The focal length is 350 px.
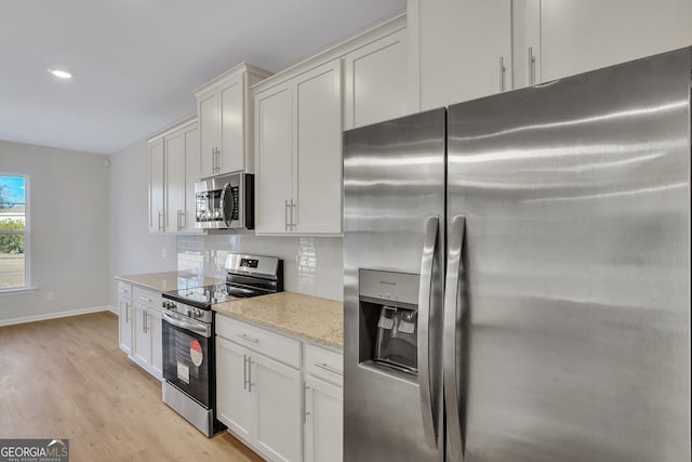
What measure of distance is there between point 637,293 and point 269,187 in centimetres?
215

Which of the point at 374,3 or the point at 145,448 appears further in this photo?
the point at 145,448

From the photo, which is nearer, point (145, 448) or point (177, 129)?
point (145, 448)

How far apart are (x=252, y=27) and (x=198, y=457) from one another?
9.02ft

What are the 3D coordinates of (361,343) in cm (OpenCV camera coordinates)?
(6, 43, 134)

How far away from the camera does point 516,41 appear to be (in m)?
1.24

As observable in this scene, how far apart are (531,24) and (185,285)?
3198 mm

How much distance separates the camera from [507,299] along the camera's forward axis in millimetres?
940

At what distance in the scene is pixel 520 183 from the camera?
928mm

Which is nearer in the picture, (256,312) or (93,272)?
(256,312)

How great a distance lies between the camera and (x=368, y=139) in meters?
1.31

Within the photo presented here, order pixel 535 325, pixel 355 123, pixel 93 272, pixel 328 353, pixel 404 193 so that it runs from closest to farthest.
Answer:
pixel 535 325, pixel 404 193, pixel 328 353, pixel 355 123, pixel 93 272

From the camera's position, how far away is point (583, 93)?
84cm

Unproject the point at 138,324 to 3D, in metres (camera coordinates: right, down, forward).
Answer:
(-2.06, 0.93, 3.47)

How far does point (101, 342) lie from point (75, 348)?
29 centimetres

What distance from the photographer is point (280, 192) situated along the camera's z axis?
95.3 inches

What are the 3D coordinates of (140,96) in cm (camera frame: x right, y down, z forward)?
(-200, -130, 338)

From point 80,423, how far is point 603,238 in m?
3.49

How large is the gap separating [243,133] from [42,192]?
192 inches

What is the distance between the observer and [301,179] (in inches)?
89.3

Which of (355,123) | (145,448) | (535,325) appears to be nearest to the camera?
(535,325)

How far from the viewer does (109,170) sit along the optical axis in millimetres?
6133

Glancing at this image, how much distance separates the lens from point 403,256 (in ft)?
3.87
